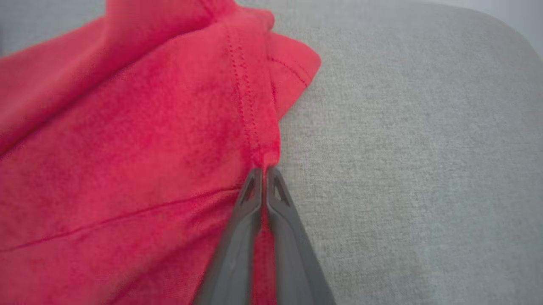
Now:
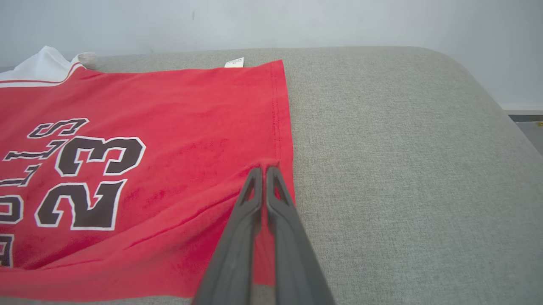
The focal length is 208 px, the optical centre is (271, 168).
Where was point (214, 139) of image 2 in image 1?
[159, 229]
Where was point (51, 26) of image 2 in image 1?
out of view
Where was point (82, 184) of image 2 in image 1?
out of view
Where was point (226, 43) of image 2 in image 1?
out of view
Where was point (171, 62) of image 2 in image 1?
[76, 15]
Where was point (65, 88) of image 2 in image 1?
out of view
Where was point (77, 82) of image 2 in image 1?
out of view
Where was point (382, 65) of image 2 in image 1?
[453, 46]
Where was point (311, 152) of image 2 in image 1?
[356, 258]
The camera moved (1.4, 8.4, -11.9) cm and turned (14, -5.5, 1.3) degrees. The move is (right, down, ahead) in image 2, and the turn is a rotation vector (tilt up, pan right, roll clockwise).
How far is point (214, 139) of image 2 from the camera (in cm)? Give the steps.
Match in image 1: (159, 229)
Lens distortion: small
Without the rotation = (159, 229) rotated by (-14, 5.5, -1.3) degrees = (175, 288)
Disparity in y = 288 − 139 = 149 px
Pixels from centre = 288 − 168 = 120 px
Depth = (focal length × move down − pixels from centre × move ahead) ÷ disparity = (208 × 8.4 − 120 × (-11.9)) ÷ 149 = (1747.2 − (-1428)) ÷ 149 = 3175.2 ÷ 149 = 21.3 cm
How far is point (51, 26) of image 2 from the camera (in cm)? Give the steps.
Match in image 1: out of view, so can't triangulate
Depth by eye ≈ 40.9 cm
